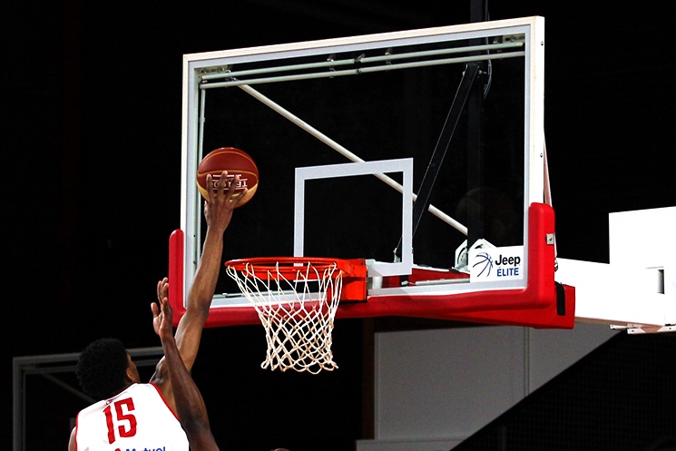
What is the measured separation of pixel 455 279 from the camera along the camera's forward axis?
56.9 feet

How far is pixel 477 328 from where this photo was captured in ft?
118

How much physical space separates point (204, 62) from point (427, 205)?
148cm

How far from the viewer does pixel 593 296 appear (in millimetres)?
18006

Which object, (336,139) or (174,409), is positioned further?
(336,139)

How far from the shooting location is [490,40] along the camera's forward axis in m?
17.4

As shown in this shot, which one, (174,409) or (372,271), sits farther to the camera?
(372,271)

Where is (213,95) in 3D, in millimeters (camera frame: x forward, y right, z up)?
(18636, -577, 602)

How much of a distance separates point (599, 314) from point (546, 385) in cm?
1516

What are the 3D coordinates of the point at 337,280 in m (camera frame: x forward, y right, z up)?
(17.45, 0.00, -0.24)

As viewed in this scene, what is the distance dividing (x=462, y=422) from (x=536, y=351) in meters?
1.00

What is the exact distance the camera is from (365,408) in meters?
38.1

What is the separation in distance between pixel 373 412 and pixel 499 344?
205 cm

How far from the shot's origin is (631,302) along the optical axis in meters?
18.3

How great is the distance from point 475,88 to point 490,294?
3.26 feet

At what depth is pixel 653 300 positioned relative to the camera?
60.6 feet

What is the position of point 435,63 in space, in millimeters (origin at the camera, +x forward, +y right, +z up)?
(17781, 429, 714)

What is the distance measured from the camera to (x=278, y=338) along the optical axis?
17226mm

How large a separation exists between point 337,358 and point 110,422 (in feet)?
116

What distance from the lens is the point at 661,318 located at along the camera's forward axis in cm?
1846
